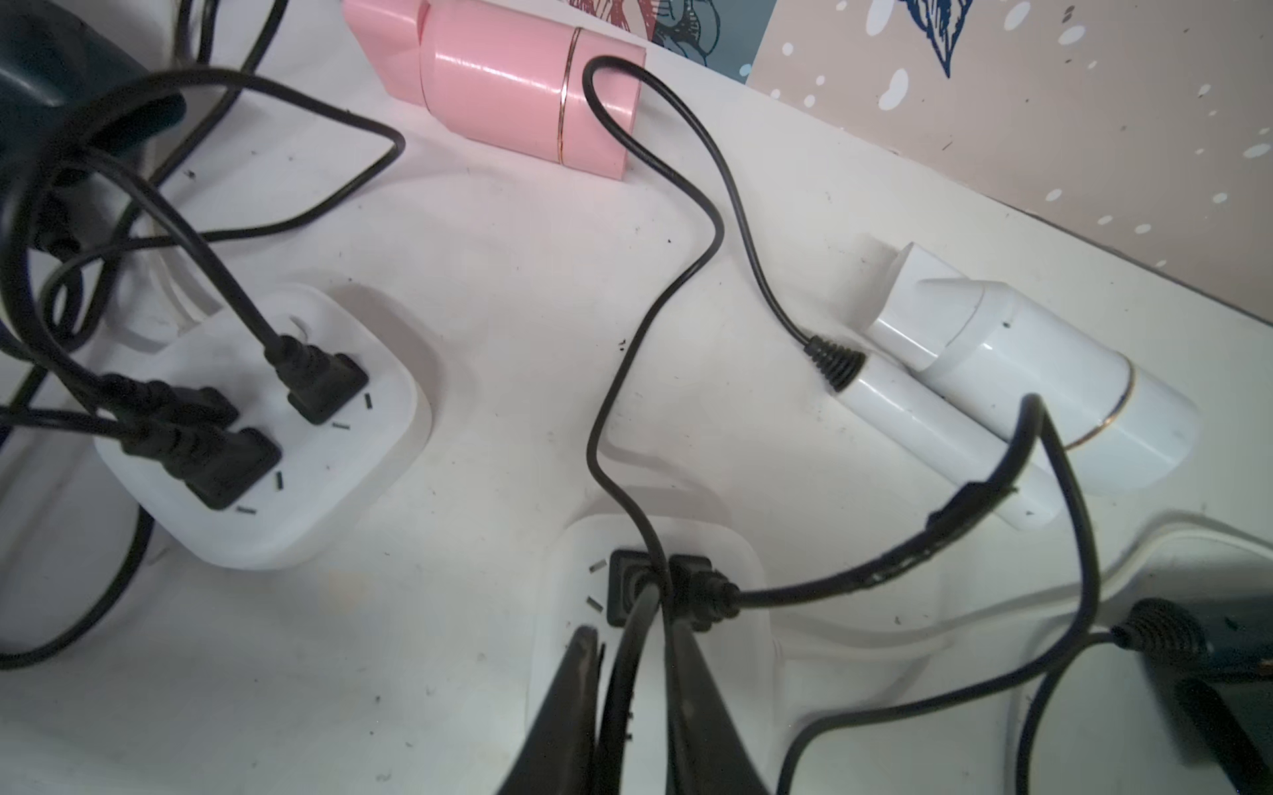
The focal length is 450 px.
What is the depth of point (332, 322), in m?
0.20
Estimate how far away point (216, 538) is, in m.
0.16
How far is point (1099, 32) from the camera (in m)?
0.30
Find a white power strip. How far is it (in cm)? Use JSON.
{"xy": [347, 456], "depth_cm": 18.1}
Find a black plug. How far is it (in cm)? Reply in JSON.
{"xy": [320, 376], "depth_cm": 16.9}
